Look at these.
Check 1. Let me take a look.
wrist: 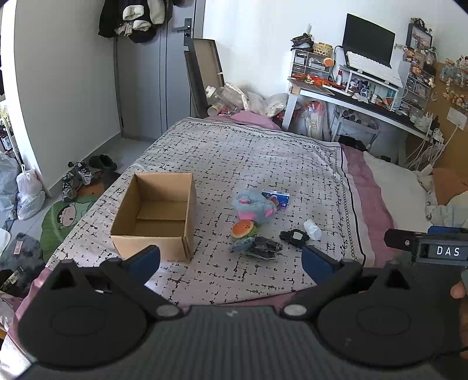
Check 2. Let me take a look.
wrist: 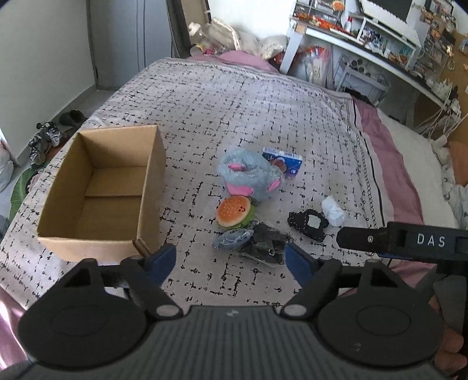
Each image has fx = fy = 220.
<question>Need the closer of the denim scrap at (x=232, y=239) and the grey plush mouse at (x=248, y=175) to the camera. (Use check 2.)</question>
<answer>the denim scrap</answer>
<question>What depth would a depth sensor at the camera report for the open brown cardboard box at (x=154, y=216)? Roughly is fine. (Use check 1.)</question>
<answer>519 mm</answer>
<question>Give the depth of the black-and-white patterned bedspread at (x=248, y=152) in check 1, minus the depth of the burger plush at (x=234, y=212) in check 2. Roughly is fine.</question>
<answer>489 mm</answer>
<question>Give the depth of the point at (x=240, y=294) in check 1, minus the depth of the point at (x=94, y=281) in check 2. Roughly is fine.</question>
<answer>311 mm</answer>
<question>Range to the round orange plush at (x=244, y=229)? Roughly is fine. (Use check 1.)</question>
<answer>472 mm</answer>
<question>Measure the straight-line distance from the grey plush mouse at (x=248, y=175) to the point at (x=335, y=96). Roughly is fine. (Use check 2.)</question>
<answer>610 mm</answer>
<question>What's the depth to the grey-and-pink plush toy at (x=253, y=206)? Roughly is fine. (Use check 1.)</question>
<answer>484 mm</answer>
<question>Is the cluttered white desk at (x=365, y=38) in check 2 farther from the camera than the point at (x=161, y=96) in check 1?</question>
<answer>nope</answer>
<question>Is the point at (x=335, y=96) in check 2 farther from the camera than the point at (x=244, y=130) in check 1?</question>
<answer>nope</answer>
